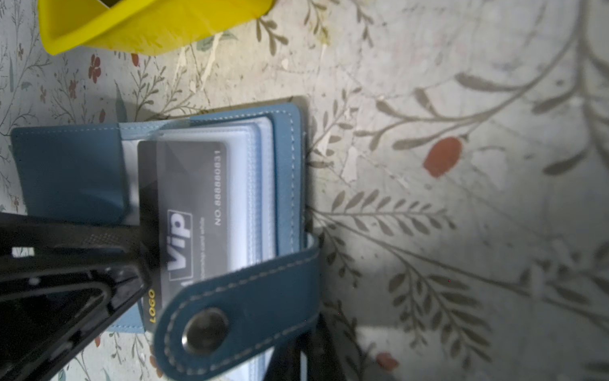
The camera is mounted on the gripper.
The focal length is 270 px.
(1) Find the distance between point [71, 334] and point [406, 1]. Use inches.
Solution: 6 inches.
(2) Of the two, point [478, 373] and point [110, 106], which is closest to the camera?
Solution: Point [478, 373].
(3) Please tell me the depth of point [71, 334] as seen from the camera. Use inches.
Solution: 4 inches.
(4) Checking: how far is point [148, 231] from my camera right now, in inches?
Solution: 5 inches.
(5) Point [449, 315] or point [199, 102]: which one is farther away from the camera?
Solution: Point [199, 102].
